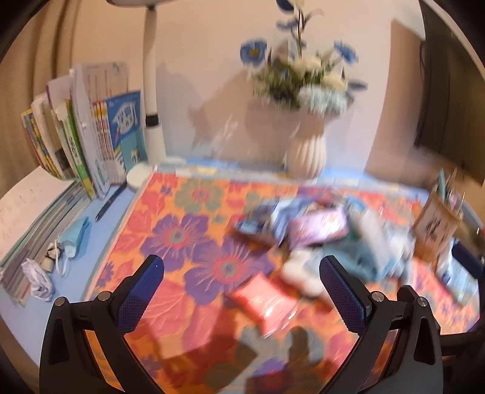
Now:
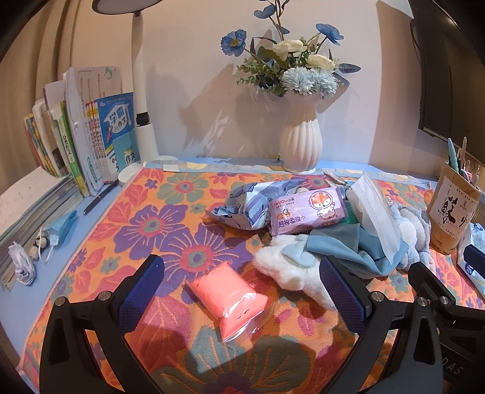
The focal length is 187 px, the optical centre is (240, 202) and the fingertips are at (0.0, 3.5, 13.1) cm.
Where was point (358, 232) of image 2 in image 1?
[358, 248]
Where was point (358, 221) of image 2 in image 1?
[358, 238]
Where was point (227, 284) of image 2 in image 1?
[266, 294]
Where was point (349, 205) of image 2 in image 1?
[350, 223]
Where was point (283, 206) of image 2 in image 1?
[301, 225]
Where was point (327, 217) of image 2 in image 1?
[335, 234]
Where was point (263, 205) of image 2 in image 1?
[284, 223]
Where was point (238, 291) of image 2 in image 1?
[274, 298]
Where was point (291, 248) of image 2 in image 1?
[311, 263]
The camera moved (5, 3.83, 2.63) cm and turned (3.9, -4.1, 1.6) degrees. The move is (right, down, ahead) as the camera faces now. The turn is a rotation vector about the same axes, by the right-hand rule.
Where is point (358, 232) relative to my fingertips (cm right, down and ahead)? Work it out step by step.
Match in image 1: (358, 248)
Lens distortion: too large to triangulate
Depth ≈ 15.6 cm
Right of the camera ≈ 11.7 cm
Down from the camera ≈ 3.0 cm
From the fingertips = (right, down, depth) - fingertips = (11.7, 3.0, 15.6) - (0.0, 3.5, 13.1) = (11.7, -0.5, 2.5) cm
Between the fingers? no
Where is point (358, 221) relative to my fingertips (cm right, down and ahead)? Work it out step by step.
Match in image 1: (358, 238)
Lens distortion: too large to triangulate
Depth ≈ 18.0 cm
Right of the camera ≈ 13.4 cm
Down from the camera ≈ 2.2 cm
From the fingertips = (right, down, depth) - fingertips = (13.4, 2.2, 18.0) - (0.0, 3.5, 13.1) = (13.4, -1.3, 4.9) cm
Between the fingers? no
